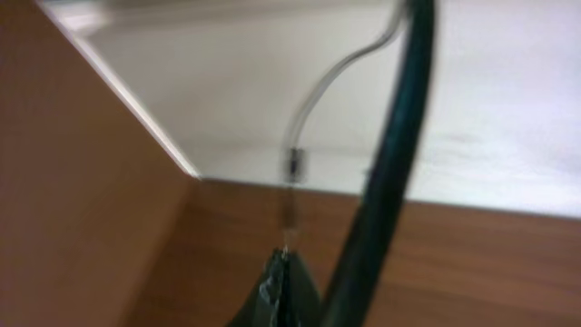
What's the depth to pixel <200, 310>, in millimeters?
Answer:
About 505 millimeters.
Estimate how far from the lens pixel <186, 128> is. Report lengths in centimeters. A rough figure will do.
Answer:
Estimated at 55 centimeters.
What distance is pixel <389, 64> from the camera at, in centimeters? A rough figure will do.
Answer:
Pixel <389, 64> sits about 34 centimeters away.
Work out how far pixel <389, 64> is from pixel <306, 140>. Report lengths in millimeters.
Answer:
They're about 191 millimeters apart.
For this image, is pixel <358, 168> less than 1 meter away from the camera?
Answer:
Yes.
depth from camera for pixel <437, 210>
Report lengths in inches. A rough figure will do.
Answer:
It's 20 inches away.
